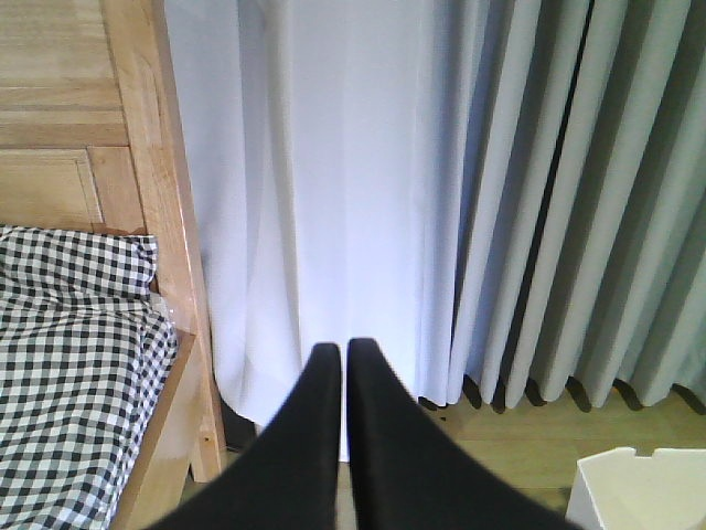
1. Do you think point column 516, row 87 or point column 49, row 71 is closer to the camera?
point column 49, row 71
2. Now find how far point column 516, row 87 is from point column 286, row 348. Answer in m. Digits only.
0.629
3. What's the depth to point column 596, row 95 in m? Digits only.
0.964
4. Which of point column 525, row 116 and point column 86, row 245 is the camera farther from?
point column 525, row 116
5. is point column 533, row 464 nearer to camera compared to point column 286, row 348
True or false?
False
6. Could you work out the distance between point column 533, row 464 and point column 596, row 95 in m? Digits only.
0.796
